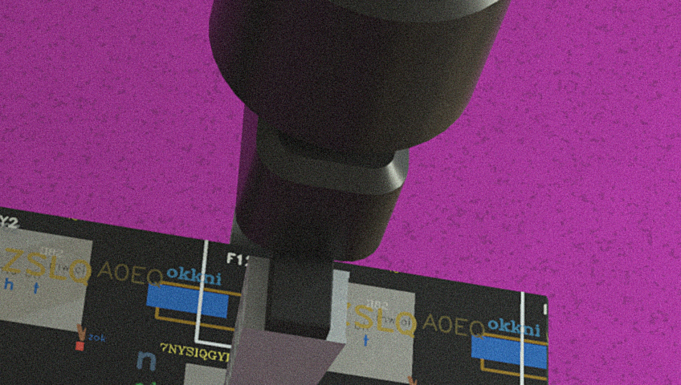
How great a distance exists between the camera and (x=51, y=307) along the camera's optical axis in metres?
0.621

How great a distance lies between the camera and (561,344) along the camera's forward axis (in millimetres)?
1876

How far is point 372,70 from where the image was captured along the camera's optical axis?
494 mm

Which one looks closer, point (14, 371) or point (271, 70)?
point (271, 70)

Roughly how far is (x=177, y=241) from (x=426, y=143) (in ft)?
4.465

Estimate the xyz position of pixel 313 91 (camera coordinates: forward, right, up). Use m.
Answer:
(0.503, -0.006, 0.022)

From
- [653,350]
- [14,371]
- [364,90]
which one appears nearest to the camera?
[364,90]

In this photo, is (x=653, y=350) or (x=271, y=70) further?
(x=653, y=350)

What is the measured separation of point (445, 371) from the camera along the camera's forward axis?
63.6 centimetres

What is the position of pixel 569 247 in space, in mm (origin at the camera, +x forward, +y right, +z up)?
(1931, 194, -47)

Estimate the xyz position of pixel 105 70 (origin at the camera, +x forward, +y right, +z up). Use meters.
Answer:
(2.048, -0.211, 0.110)

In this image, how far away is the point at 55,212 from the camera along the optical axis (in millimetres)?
1960

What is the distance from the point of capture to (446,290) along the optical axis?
2.138 ft

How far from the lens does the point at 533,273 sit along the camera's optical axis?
1916mm

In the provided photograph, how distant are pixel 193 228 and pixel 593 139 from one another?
359 millimetres

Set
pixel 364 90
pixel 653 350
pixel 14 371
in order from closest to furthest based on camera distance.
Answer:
pixel 364 90 < pixel 14 371 < pixel 653 350

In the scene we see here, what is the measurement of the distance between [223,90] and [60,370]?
4.690ft

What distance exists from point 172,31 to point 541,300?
1.442 meters

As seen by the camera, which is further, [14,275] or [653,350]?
[653,350]

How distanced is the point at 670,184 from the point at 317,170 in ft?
4.846

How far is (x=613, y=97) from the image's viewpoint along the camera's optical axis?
2.021 m

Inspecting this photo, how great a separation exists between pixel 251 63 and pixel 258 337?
70 millimetres

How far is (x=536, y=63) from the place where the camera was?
2044mm
